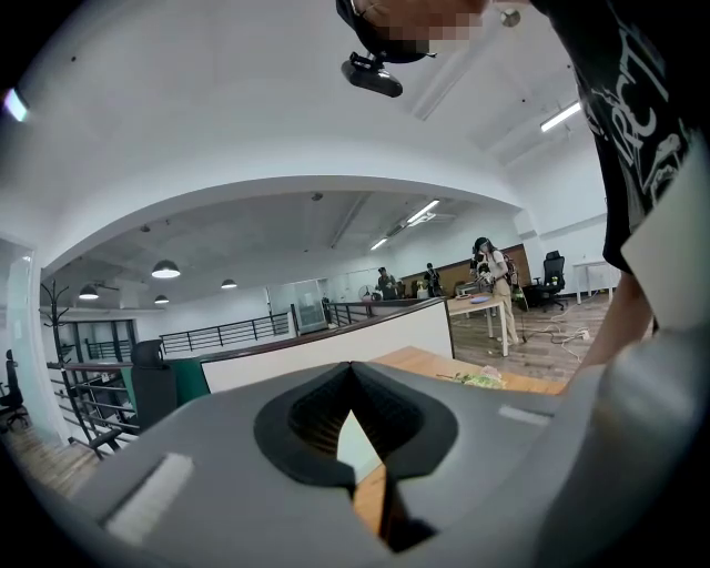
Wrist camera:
Query: the depth at the spot at pixel (336, 171)? A rough figure will do.
Result: Approximately 1.2 meters.
Query: Taking the spot at pixel (492, 384) as the reference, how far behind it is the spot at pixel (485, 302) in depth? A rough figure will do.
Result: Roughly 1.5 meters.
Query: At what distance from the camera does the spot at pixel (279, 215) appear? A rough figure will do.
Result: 3.6 meters.
Query: I need to know which of the spot at pixel (421, 163) and the spot at pixel (214, 209) is farther from the camera.
Result: It would be the spot at pixel (214, 209).
Query: what depth is the spot at pixel (332, 341) at
A rough figure will do.
Result: Its depth is about 1.0 meters.
Query: Can you measure the spot at pixel (421, 163) to the spot at pixel (214, 209)? A rough figure will do.
Result: About 3.7 meters apart.
